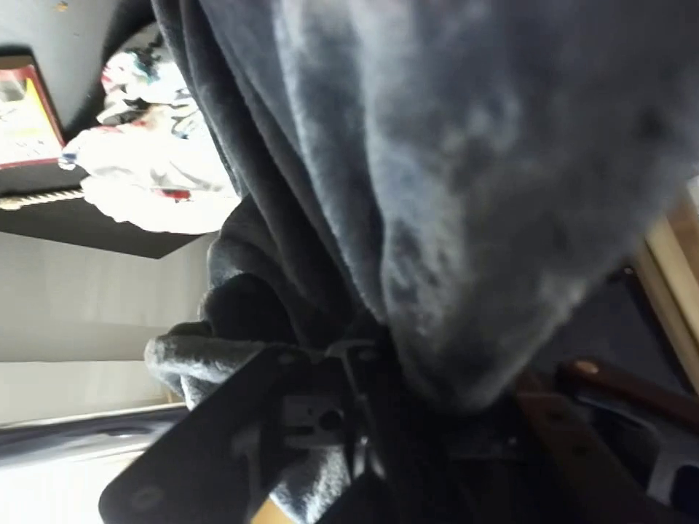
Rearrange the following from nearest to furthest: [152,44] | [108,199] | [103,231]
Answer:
[152,44] → [108,199] → [103,231]

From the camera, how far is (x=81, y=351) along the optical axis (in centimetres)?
103.1

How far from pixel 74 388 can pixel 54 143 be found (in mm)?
576

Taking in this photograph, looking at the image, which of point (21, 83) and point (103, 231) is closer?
point (21, 83)

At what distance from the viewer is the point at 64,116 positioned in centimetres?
60.2

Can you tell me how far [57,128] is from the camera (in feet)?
1.940

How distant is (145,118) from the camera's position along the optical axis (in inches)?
23.14

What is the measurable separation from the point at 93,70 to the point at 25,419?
0.672 metres

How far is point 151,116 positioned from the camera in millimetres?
586

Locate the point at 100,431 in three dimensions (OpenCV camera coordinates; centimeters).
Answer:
(-47.2, 32.3, 98.1)

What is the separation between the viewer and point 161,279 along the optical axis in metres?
1.252

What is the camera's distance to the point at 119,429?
3.293 feet

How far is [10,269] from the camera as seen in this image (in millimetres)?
960

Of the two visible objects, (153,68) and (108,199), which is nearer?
(153,68)

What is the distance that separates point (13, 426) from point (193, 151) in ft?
2.058

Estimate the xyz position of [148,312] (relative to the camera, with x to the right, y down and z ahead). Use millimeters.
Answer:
(-462, 116, 1194)

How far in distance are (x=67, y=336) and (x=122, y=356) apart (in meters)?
0.128

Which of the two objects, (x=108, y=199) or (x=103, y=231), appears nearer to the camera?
(x=108, y=199)

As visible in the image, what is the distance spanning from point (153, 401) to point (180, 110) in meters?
0.758

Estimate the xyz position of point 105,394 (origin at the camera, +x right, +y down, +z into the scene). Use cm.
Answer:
(-49.2, 26.8, 104.2)

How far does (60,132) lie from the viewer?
0.600 m

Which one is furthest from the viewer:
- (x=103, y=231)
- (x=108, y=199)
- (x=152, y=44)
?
(x=103, y=231)

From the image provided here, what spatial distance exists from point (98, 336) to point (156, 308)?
169 mm
